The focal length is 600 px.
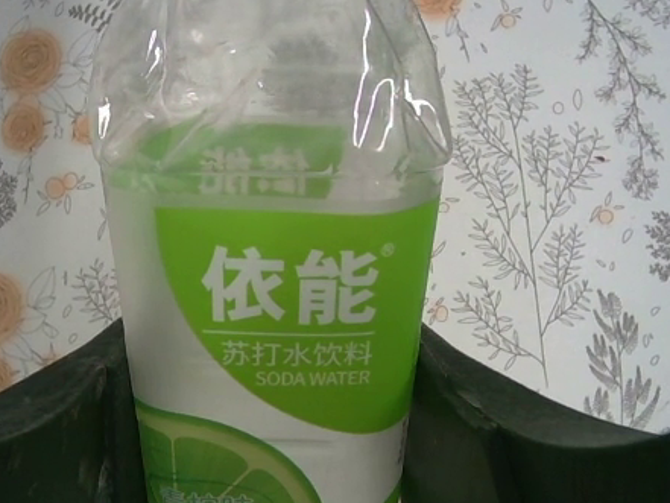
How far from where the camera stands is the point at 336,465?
102mm

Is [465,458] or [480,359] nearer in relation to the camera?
[465,458]

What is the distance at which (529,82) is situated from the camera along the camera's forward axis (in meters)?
0.332

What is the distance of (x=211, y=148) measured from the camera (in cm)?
8.2

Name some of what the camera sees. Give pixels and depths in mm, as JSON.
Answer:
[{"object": "green-label bottle", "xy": [275, 254], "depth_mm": 85}]

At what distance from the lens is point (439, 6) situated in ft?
1.103

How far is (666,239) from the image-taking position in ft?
1.066

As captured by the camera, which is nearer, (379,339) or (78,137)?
(379,339)

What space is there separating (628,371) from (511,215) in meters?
0.098

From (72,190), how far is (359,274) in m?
0.287

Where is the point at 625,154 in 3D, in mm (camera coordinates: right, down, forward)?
(152, -51, 329)

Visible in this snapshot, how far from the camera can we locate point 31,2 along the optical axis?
1.106ft

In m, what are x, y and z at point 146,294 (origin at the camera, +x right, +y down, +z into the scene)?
(-0.029, 0.007, 0.090)

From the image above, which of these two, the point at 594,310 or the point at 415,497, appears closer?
the point at 415,497

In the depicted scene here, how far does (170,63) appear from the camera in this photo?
0.088 m

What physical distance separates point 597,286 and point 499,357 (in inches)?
2.47

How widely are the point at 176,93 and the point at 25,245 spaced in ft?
0.933

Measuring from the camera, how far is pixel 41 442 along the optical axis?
6.8 cm
